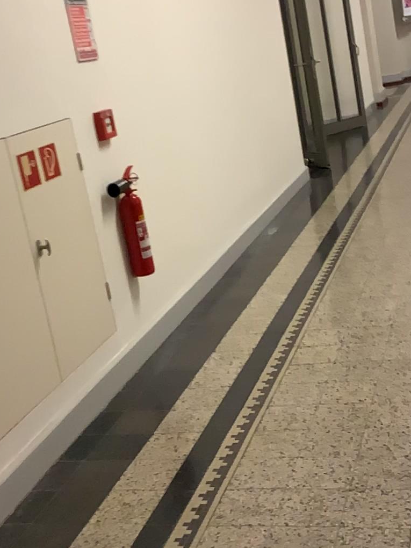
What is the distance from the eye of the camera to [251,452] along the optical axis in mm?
3068

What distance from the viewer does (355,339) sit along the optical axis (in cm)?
388

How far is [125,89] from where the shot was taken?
14.2ft

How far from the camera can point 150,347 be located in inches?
167

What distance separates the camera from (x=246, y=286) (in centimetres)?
501

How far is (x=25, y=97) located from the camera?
336 centimetres

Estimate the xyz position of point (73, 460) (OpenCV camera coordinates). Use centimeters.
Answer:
(-49, 69, 324)

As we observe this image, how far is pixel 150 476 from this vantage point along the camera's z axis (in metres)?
3.04

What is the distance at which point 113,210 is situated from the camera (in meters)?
4.03

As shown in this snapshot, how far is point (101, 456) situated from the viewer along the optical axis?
3243 mm
